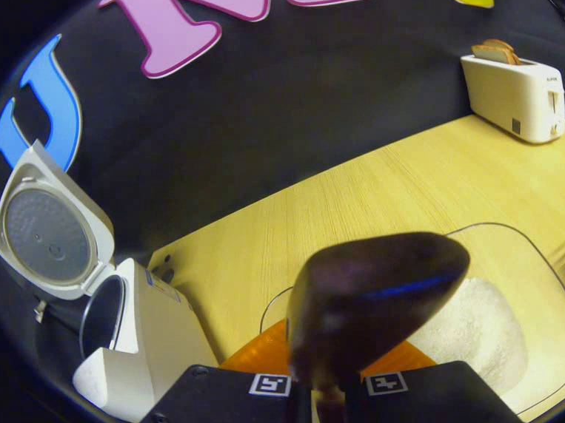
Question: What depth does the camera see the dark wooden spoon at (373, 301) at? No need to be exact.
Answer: Approx. 5cm

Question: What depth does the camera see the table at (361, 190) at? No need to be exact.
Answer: Approx. 40cm

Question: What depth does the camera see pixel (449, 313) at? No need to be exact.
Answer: Approx. 16cm

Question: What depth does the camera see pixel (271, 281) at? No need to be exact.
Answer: Approx. 35cm

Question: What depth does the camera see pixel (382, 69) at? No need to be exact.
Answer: Approx. 30cm

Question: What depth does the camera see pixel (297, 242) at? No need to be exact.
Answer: Approx. 38cm

